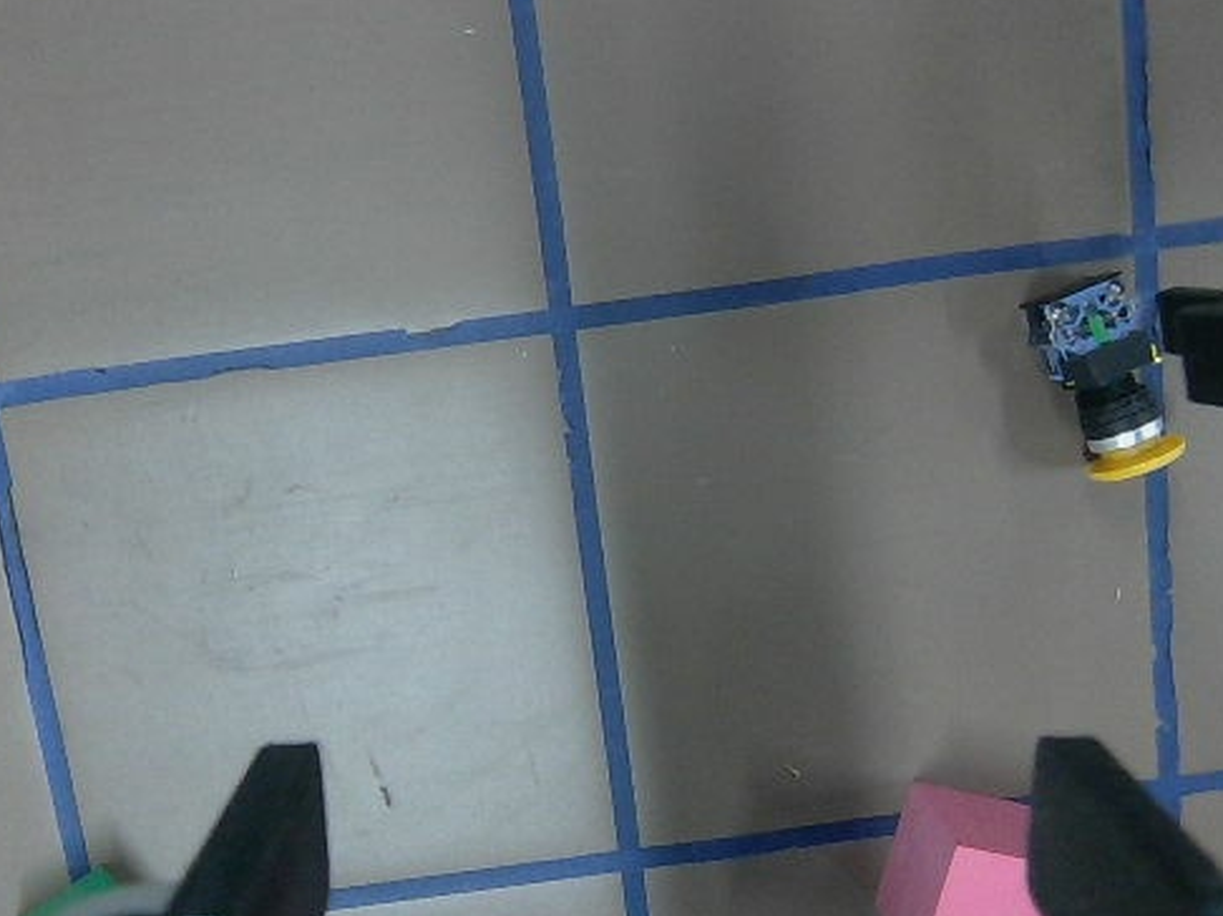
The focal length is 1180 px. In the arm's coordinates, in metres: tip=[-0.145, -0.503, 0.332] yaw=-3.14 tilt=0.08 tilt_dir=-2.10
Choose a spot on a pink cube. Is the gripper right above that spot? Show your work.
Pink cube: at (960, 912)
Where the gripper would land: (608, 461)
Offset right in the image ≈ 0.134 m
Offset up in the image ≈ -0.174 m
Image right, in the arm's axes = (cos(yaw), sin(yaw)) = (cos(-3.14), sin(-3.14)) = (-1.000, -0.002)
Image up, in the arm's axes = (-sin(yaw), cos(yaw)) = (0.002, -1.000)
Move = offset right * image right + offset up * image up = 0.134 * (-1.000, -0.002) + (-0.174) * (0.002, -1.000) = (-0.134, 0.174) m
Target = tip + move = (-0.145, -0.503) + (-0.134, 0.174) = (-0.279, -0.329) m
Distance to move = sqrt((-0.134)^2 + 0.174^2) = 0.220 m
Lined up (within 0.02 m)? 0.220 >= 0.02, so no
